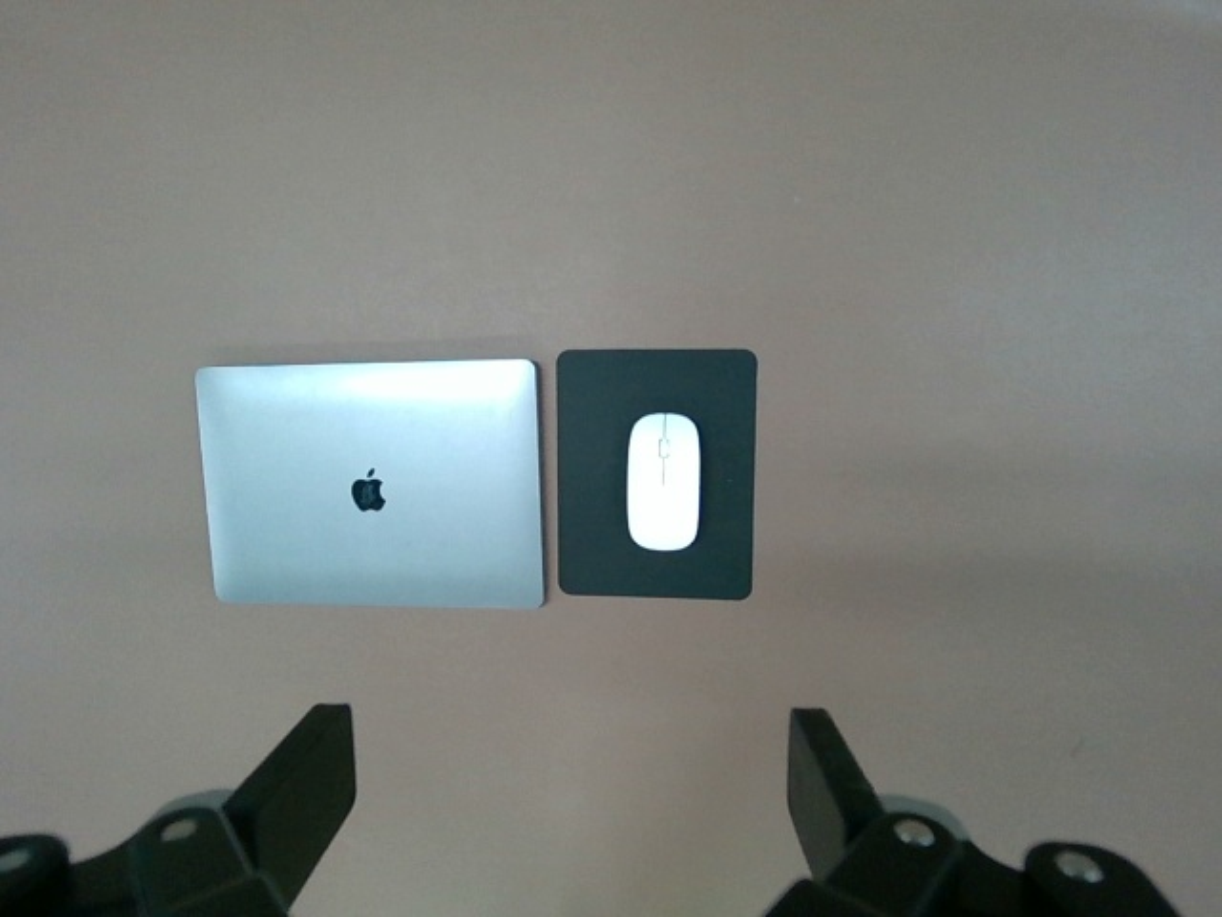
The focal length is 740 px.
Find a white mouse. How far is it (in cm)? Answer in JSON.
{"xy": [663, 444], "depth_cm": 59.9}
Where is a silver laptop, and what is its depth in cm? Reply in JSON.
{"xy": [367, 482], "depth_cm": 63.7}
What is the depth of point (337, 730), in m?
0.143
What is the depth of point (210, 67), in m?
0.615
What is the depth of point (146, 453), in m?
0.664
